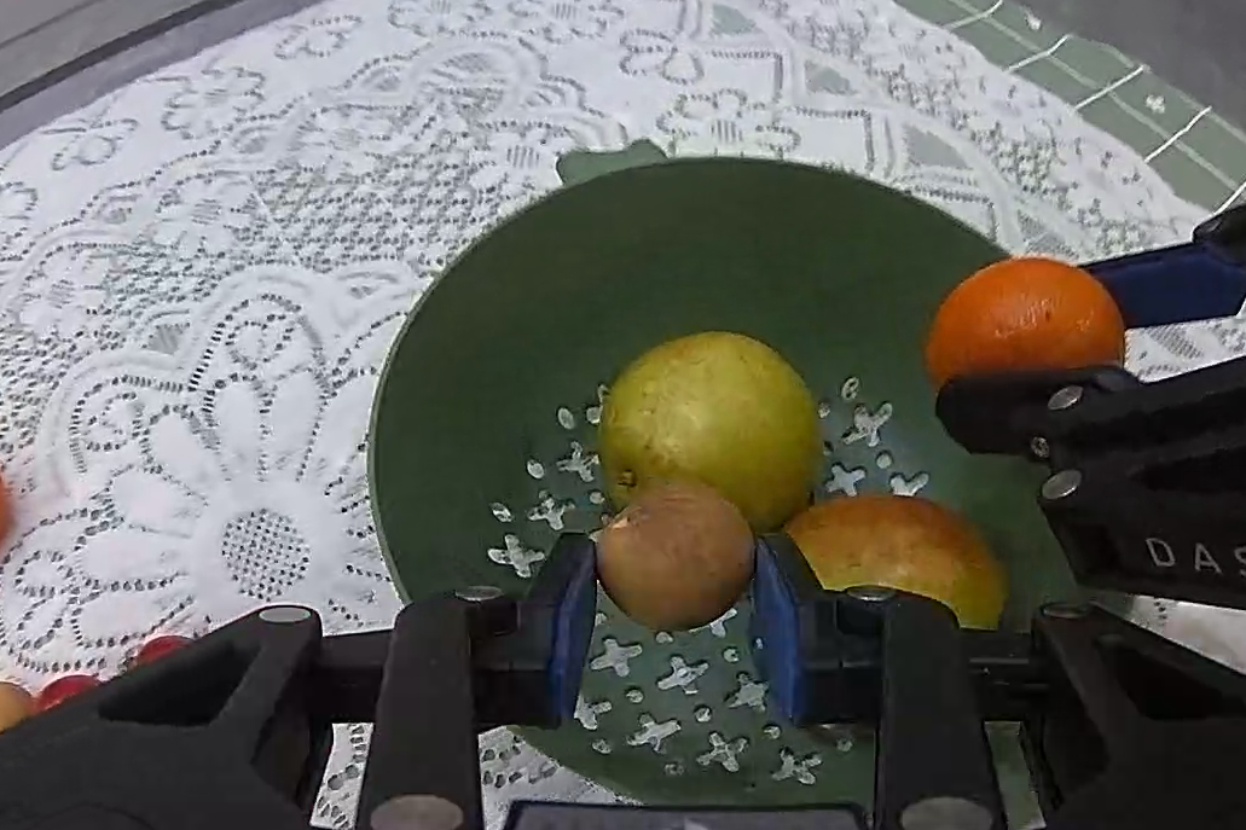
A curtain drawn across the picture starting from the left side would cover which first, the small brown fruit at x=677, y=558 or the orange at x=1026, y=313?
the small brown fruit
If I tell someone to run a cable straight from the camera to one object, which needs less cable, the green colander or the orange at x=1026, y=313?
the orange
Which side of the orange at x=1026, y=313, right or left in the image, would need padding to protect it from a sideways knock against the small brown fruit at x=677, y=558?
left
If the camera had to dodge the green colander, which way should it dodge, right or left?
left
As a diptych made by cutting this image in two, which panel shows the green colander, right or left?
right
